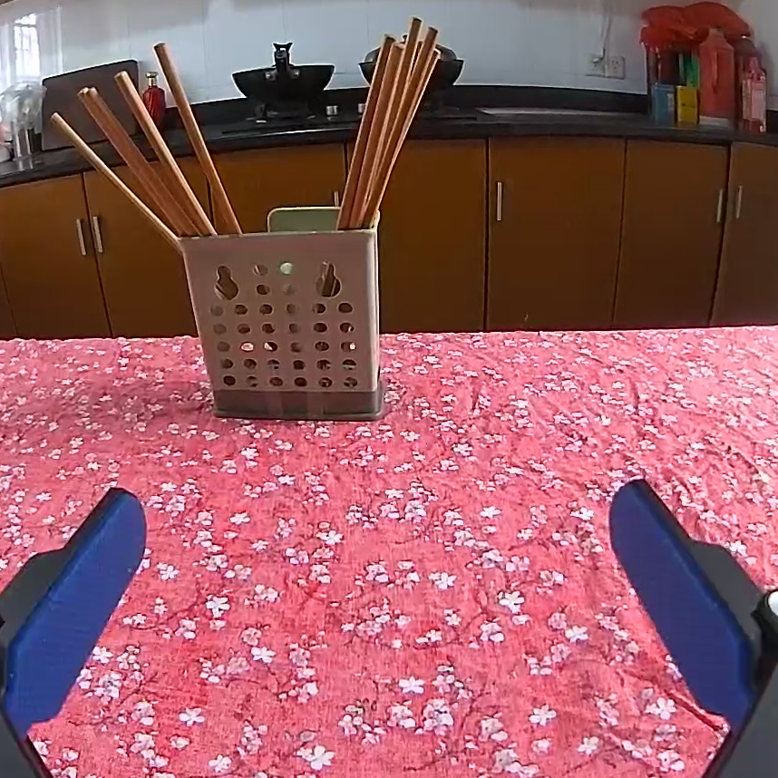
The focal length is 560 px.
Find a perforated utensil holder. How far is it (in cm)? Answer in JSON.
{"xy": [286, 306], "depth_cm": 36.1}
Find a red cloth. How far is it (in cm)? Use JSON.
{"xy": [382, 675], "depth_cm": 20.5}
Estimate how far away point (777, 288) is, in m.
1.57
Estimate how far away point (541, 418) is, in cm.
38.5
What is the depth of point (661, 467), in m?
0.32
